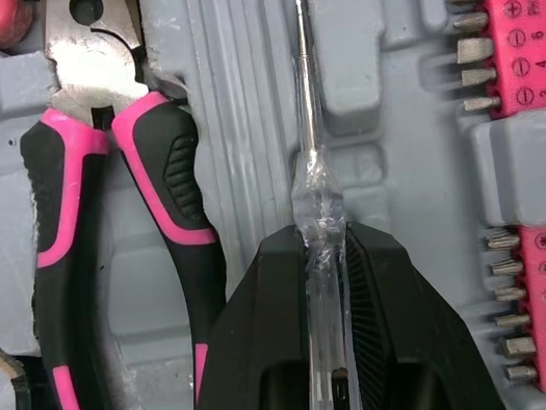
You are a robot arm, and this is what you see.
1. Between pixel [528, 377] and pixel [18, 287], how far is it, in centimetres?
14.7
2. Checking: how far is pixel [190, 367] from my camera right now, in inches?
4.7
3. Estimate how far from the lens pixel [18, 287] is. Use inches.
4.8
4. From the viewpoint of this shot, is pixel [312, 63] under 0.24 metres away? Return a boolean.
True
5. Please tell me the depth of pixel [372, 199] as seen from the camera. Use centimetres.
11.1
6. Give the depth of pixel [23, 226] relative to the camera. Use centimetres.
12.0
